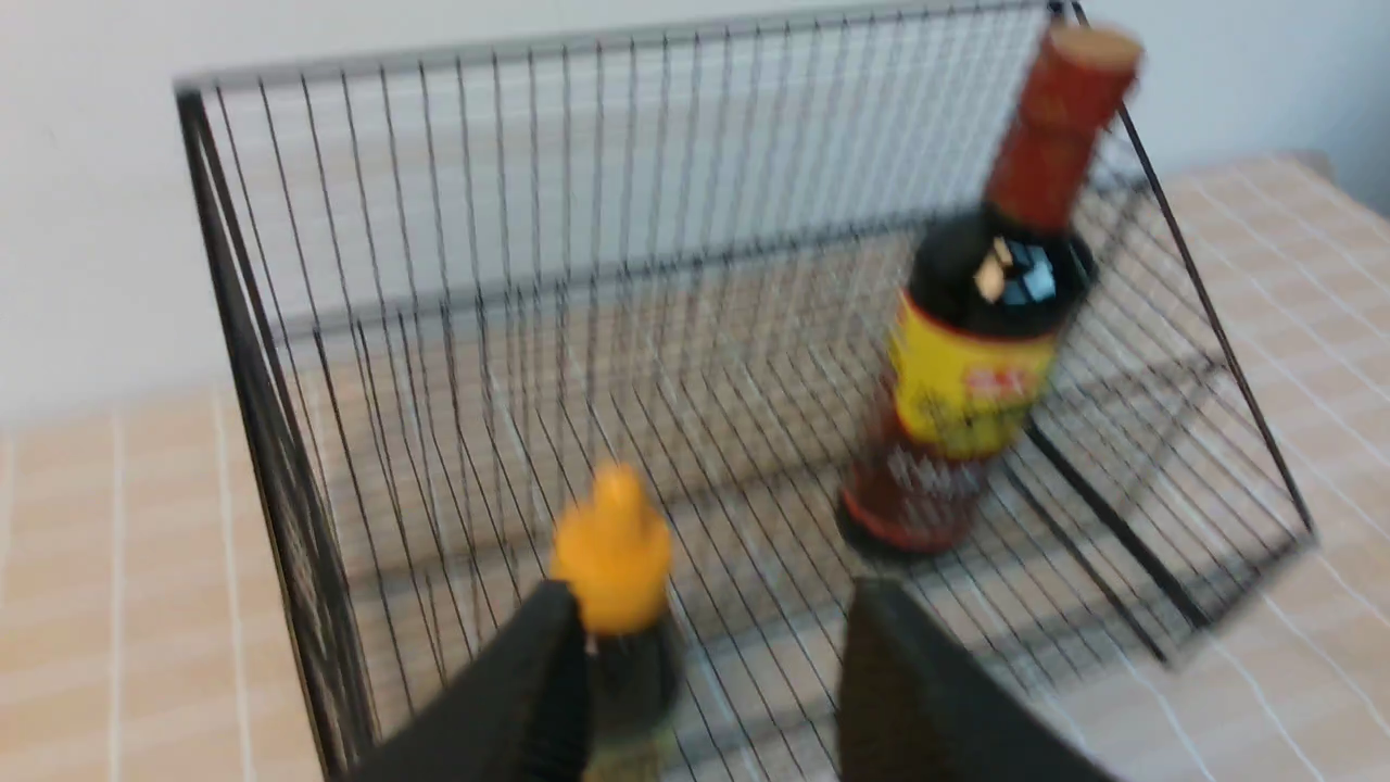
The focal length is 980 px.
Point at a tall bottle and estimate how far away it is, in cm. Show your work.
Position in the image: (1001, 275)
Endpoints: (914, 257), (1063, 325)
Apparent size = sqrt((1063 - 914)^2 + (325 - 257)^2) = 164 px
Physical size ≈ 5.9 cm
Distance = focal length * physical size / apparent size = 980 * 5.9 / 164 = 35.3 cm
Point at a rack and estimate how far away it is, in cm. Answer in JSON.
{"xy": [561, 237], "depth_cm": 53.2}
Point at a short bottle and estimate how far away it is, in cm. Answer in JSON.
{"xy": [610, 560], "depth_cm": 28.3}
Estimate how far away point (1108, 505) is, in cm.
54.4
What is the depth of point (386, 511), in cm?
50.9
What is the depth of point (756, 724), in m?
0.43
